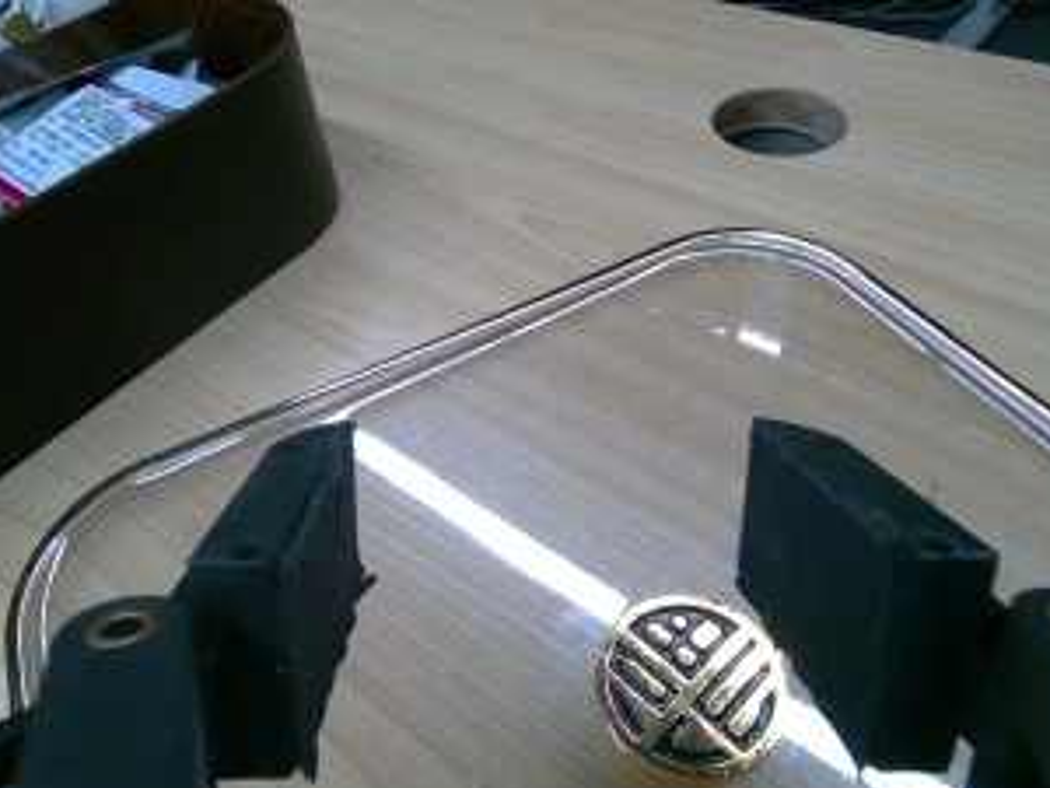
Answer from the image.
the gold-and-black knob width, estimated:
1.2 inches
the gold-and-black knob camera depth:
5.1 inches
